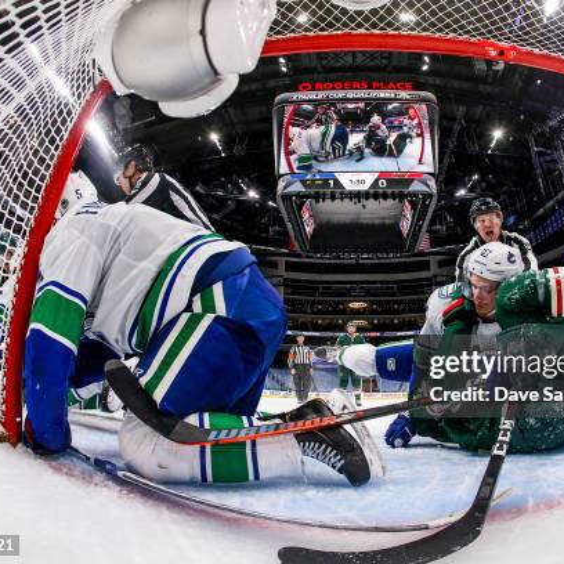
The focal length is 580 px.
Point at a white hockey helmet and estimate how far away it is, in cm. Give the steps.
Pixel: (494, 261)
Edge pixels: (463, 264), (521, 260)
Size in pixels = √((521 - 463)² + (264 - 260)²) = 58 px
Physical size ≈ 20.1 cm
Depth = focal length · physical size / size in pixels = 580 · 20.1 / 58 = 201.0 cm
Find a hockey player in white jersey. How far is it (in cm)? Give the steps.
Pixel: (170, 340)
Edge pixels: (46, 246), (358, 484)
Size in pixels = √((358 - 46)² + (484 - 246)²) = 392 px
Physical size ≈ 112.9 cm
Depth = focal length · physical size / size in pixels = 580 · 112.9 / 392 = 167.0 cm
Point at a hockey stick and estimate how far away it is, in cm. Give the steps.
Pixel: (224, 436)
Edge pixels: (127, 408), (437, 402)
Size in pixels = √((437 - 127)² + (408 - 402)²) = 310 px
Physical size ≈ 81.5 cm
Depth = focal length · physical size / size in pixels = 580 · 81.5 / 310 = 152.5 cm
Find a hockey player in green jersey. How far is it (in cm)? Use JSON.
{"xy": [538, 332], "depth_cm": 176.3}
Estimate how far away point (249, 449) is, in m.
1.570
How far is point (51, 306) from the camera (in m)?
1.575
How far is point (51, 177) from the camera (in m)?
1.889
